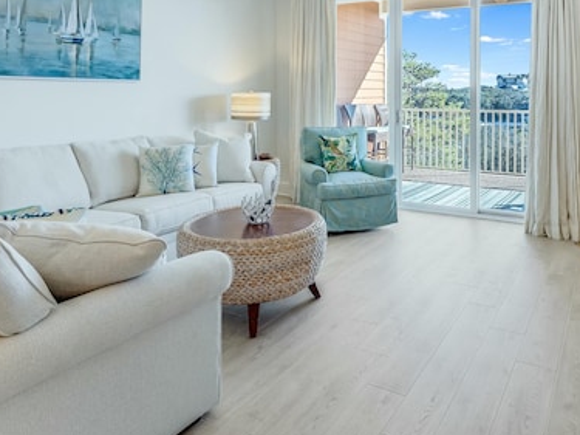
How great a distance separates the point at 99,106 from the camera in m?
4.42

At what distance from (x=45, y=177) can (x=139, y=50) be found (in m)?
1.48

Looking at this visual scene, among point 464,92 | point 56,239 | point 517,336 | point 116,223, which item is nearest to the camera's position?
point 56,239

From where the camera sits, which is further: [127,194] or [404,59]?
[404,59]

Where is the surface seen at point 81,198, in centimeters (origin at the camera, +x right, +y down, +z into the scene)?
(-140, -14, 387)

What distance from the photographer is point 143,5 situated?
4.61 metres

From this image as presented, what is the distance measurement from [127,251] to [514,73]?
4332 mm

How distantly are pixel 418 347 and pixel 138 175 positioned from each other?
263 centimetres

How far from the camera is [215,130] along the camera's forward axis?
548 centimetres

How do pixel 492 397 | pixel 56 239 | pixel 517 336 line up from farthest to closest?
pixel 517 336, pixel 492 397, pixel 56 239

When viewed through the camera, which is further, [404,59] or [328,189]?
[404,59]

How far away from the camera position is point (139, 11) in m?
4.56

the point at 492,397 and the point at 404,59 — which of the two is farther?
the point at 404,59

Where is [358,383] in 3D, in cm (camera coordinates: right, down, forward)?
(29, 69, 227)

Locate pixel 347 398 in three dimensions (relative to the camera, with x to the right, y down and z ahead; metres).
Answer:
(0.24, 0.72, 2.16)

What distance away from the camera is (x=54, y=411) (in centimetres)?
156

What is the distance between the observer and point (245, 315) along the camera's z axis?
310 centimetres

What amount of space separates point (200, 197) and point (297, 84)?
2343 millimetres

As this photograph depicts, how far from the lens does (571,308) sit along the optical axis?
287cm

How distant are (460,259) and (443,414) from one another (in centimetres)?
204

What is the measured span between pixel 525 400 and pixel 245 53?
4.66 m

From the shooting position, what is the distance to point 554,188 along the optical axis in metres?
4.31

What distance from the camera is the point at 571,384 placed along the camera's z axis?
2122 mm
